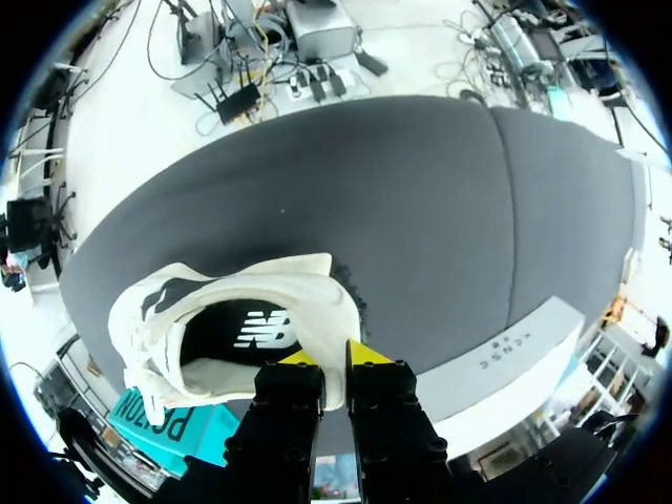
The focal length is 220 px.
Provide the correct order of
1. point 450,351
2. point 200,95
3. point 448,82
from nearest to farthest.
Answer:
1. point 450,351
2. point 200,95
3. point 448,82

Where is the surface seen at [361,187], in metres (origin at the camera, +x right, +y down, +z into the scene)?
(0.028, -0.078, 0.236)

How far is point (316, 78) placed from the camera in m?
0.675

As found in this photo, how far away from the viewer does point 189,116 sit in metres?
0.792

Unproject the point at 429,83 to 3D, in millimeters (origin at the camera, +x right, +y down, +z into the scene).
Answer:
(475, -885, 792)

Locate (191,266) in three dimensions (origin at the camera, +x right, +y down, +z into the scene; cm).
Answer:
(-19.6, 1.2, 25.4)

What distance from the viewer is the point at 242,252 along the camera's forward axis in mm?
252

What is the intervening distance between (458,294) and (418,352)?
0.353 ft

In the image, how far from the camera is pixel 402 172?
9.16 inches

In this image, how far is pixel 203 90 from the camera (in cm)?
62.0

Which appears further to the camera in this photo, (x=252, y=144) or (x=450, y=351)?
(x=450, y=351)

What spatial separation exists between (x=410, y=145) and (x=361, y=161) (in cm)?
6.2

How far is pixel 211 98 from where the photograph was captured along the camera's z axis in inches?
27.04

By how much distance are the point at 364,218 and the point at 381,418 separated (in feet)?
0.685

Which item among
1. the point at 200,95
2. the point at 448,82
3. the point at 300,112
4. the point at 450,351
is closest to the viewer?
the point at 300,112

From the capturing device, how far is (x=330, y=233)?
0.819 feet

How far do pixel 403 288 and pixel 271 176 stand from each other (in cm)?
20.8

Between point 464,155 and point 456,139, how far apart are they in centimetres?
2.4

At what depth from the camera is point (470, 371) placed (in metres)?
0.272

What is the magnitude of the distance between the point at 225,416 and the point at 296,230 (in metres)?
0.404

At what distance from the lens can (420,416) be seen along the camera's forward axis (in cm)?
6.5

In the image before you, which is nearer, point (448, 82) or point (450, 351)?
point (450, 351)

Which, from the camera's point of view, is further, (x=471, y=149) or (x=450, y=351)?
(x=450, y=351)
